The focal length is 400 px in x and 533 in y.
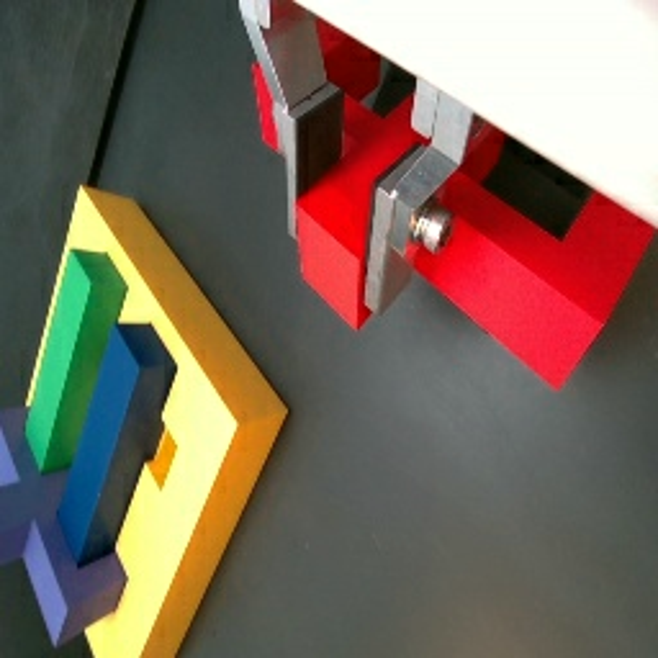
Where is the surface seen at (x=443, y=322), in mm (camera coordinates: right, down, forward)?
(70, -4, 229)

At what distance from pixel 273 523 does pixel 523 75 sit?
0.910 feet

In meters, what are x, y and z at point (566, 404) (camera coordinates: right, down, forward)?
(0.121, 0.027, 0.196)

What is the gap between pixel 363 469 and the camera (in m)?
0.256

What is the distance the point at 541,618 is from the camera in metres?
0.202

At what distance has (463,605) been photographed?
0.223 metres

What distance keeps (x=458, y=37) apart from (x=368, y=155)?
0.303ft

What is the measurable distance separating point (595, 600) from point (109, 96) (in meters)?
0.484

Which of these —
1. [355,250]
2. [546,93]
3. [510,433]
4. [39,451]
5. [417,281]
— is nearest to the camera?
[546,93]

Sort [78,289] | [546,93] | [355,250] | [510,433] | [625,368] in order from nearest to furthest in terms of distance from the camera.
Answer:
[546,93]
[355,250]
[625,368]
[510,433]
[78,289]

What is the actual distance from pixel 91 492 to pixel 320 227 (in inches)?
9.46

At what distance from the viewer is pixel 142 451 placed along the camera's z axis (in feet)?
0.945

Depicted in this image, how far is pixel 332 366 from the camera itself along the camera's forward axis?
26.9 cm

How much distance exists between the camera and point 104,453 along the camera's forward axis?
272 mm

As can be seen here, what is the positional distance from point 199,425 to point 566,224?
0.224m

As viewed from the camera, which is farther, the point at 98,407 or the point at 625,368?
the point at 98,407

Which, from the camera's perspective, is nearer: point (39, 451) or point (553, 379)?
point (553, 379)

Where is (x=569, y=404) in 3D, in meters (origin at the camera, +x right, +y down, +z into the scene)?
(0.122, 0.027, 0.196)

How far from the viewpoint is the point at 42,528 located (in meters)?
0.298

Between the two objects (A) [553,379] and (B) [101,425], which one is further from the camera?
(B) [101,425]

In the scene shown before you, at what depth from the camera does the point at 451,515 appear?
0.227 m

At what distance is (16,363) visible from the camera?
47.3 centimetres

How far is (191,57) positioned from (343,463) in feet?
0.938
